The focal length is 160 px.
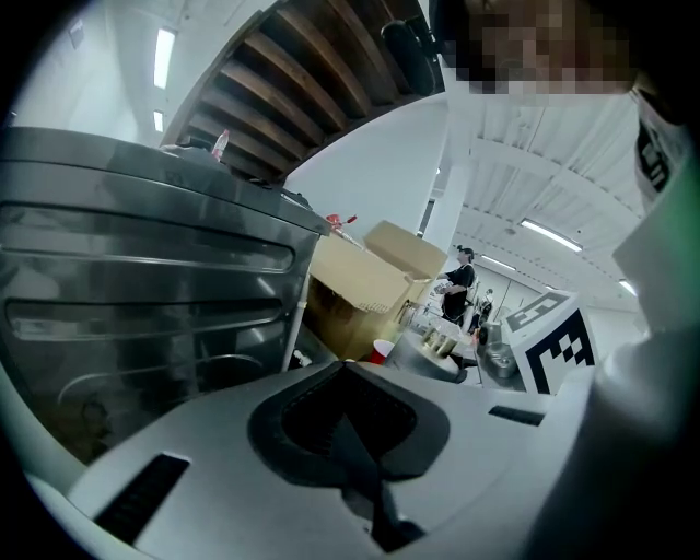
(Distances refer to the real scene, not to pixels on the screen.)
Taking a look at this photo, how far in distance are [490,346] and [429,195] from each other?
4.491ft

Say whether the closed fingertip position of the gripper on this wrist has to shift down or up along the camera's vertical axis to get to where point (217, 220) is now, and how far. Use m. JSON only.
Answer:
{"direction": "up", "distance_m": 0.122}

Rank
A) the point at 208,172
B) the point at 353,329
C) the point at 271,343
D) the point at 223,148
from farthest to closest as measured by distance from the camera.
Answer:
1. the point at 223,148
2. the point at 353,329
3. the point at 271,343
4. the point at 208,172

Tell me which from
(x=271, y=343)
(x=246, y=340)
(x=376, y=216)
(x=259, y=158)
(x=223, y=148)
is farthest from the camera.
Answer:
(x=259, y=158)

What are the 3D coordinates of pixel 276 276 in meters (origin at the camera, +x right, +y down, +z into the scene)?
(-0.119, -0.005, 0.258)

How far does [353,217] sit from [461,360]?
75.5 centimetres

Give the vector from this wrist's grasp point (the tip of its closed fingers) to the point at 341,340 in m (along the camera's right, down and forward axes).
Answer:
(-0.037, 0.193, 0.528)

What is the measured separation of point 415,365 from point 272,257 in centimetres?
23.4

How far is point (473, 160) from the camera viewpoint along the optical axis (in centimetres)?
147.3

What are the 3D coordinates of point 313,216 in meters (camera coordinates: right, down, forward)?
(-0.061, -0.109, 0.271)

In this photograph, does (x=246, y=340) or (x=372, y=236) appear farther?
(x=372, y=236)

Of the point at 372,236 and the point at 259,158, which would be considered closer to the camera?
the point at 372,236

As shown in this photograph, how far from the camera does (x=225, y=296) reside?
0.198 m

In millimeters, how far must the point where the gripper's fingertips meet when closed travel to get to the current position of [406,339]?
54

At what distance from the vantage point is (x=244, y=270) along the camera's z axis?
20.9 cm

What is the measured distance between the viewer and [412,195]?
3.833ft

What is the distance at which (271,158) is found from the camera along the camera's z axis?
60.03 inches

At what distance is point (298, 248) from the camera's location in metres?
0.274

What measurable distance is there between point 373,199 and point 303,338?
1.208 m

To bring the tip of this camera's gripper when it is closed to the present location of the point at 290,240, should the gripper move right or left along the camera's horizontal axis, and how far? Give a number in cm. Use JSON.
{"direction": "left", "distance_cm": 10.2}

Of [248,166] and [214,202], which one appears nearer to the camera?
[214,202]

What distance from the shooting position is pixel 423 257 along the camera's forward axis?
1.037 metres

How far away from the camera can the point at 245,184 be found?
166mm

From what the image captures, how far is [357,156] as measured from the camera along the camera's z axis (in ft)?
4.603

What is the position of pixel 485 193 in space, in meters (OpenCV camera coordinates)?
(2.398, -1.525, 2.233)

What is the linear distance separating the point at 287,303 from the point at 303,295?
0.047m

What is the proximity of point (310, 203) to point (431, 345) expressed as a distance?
1.872m
